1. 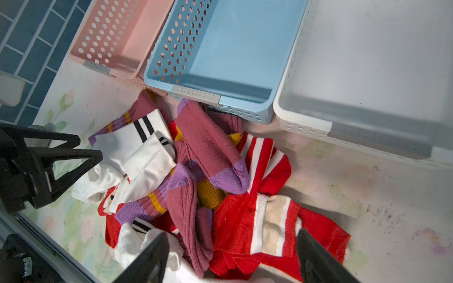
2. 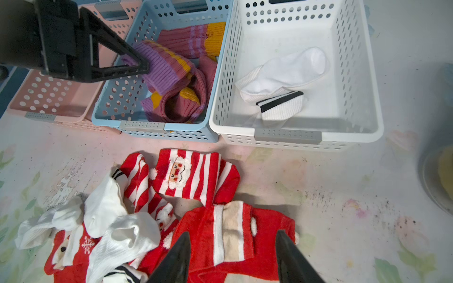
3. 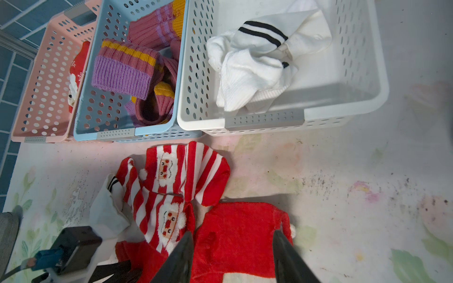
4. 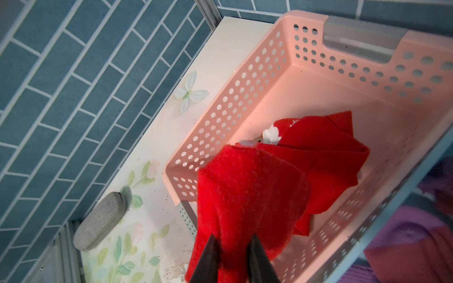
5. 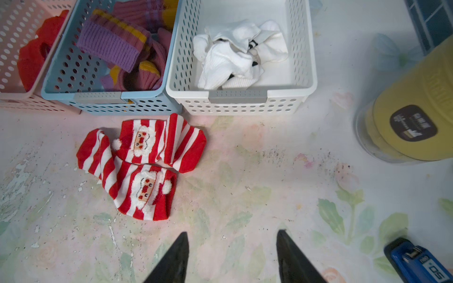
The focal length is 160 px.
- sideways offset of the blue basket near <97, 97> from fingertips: Left 20.1 cm
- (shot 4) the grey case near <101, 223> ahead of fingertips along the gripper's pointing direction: 18.6 cm
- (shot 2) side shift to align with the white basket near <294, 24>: Right 14.2 cm
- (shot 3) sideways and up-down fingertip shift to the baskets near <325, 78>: Right 13.9 cm / up 6.8 cm
